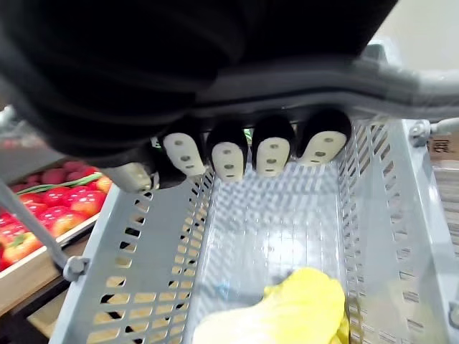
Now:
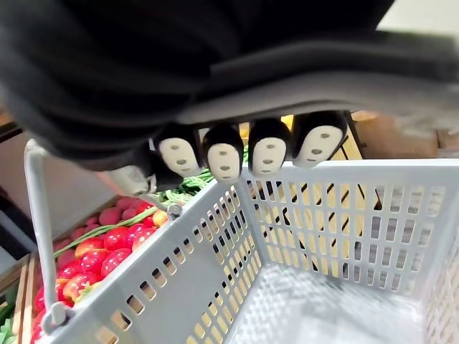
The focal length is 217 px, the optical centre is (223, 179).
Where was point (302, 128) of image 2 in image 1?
on the gripper
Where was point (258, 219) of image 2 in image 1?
hidden
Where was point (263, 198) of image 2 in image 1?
hidden
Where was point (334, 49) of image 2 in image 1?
on the gripper
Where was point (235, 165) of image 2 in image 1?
on the gripper
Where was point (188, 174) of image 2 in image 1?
on the gripper
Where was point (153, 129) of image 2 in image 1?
on the gripper
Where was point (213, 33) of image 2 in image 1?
on the gripper
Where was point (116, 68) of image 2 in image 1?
on the gripper
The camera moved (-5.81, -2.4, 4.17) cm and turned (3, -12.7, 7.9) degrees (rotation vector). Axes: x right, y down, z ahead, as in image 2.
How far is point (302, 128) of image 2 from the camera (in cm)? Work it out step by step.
Match in image 1: it moves with the camera, so can't triangulate
Estimated depth ≈ 8.0 cm
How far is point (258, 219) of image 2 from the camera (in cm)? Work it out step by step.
Match in image 1: hidden, so can't triangulate
Estimated depth ≈ 33.2 cm
